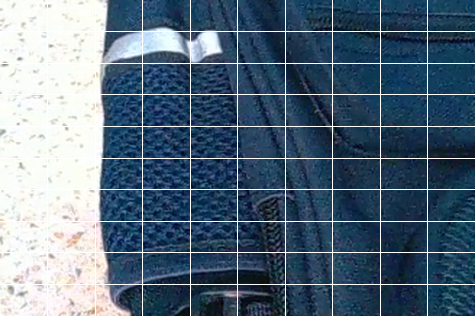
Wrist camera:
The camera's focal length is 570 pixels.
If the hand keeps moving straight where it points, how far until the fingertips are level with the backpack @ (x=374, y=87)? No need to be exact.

8 cm

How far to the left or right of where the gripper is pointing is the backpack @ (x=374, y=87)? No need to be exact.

right 3 cm

